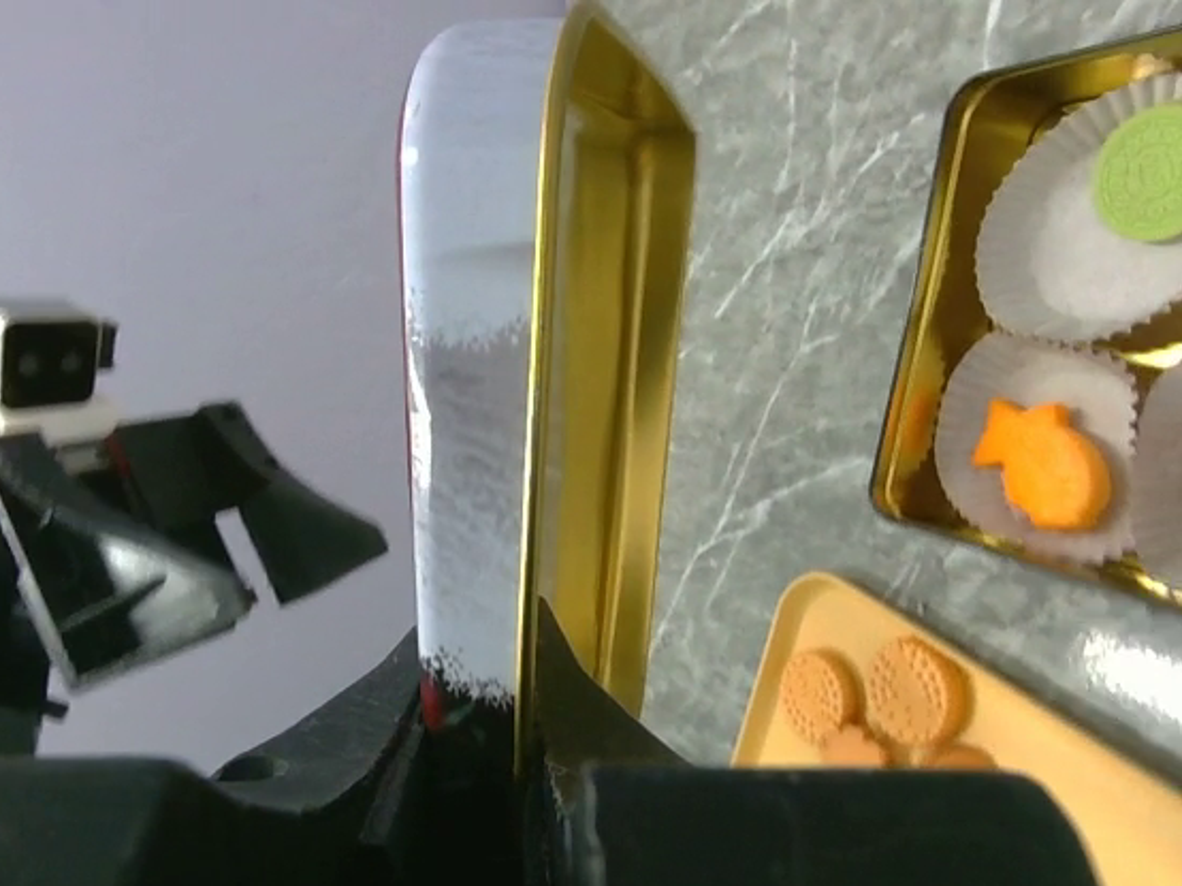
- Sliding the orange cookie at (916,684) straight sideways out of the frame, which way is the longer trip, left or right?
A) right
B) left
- B
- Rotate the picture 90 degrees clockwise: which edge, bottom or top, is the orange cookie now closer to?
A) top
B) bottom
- B
